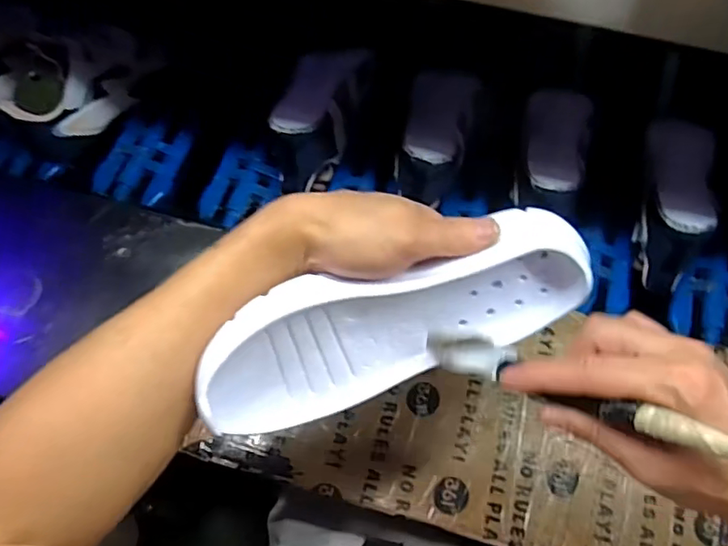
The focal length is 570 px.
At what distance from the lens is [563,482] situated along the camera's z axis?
1.685 feet

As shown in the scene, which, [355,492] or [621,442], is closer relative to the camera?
[621,442]

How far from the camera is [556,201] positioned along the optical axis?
572mm

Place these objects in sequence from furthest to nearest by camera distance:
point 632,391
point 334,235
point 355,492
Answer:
point 355,492 → point 334,235 → point 632,391

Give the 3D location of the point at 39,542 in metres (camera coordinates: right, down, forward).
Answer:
(-0.160, 0.133, 0.280)

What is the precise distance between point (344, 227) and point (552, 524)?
0.361 m

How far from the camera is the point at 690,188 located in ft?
1.969

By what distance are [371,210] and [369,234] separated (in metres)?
0.013

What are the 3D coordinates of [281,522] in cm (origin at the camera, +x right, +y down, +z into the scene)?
(-9.2, 27.9, 62.3)

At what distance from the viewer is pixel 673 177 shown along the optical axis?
2.049 feet

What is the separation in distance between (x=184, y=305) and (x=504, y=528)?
359mm

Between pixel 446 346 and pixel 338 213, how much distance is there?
10.5 centimetres

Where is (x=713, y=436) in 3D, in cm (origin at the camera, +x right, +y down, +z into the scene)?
(15.5, 7.2, 23.9)

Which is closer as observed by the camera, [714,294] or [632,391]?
[632,391]

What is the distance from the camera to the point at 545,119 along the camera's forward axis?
654mm

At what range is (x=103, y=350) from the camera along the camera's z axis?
315 mm

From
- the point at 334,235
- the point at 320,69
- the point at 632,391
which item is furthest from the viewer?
the point at 320,69

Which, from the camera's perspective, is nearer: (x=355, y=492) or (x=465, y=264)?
(x=465, y=264)

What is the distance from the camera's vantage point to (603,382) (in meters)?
0.270

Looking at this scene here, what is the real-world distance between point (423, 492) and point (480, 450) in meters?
0.068

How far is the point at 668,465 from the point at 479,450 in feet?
0.904

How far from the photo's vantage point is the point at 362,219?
324 mm

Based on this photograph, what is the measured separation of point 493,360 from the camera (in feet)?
1.101
